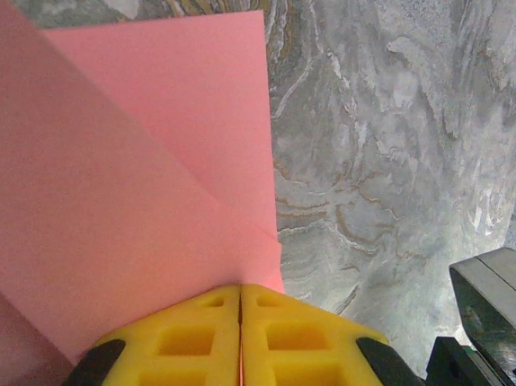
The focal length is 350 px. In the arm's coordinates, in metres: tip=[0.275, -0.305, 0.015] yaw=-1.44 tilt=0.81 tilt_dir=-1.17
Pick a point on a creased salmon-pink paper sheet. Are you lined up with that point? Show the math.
Creased salmon-pink paper sheet: pixel (105, 197)
Spot straight below the gripper: (234, 301)
Error right in the picture ~ -0.032 m
Error up in the picture ~ 0.038 m
Picture right, in the arm's axes = (cos(yaw), sin(yaw)) = (cos(-1.44), sin(-1.44)) = (0.130, -0.991)
Picture up, in the arm's axes = (-sin(yaw), cos(yaw)) = (0.991, 0.130)
Move = error right * picture right + error up * picture up = -0.032 * (0.130, -0.991) + 0.038 * (0.991, 0.130) = (0.033, 0.037) m
Goal = tip + move = (0.275, -0.305) + (0.033, 0.037) = (0.308, -0.268) m
Length of the move = sqrt(0.033**2 + 0.037**2) = 0.050 m
Lined up (within 0.02 m)? 0.050 >= 0.02, so no
